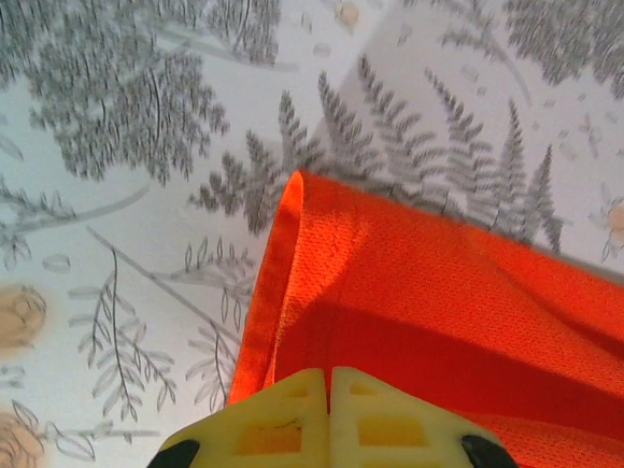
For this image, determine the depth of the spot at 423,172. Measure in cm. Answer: ~16.9 centimeters
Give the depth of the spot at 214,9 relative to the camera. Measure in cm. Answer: ~15.5 centimeters
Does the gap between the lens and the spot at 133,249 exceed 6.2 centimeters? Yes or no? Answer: Yes
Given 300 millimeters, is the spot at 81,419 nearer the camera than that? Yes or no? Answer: Yes
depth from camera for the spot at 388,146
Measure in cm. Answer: ~16.6 centimeters
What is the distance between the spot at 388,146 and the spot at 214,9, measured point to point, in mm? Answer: ~83 millimeters
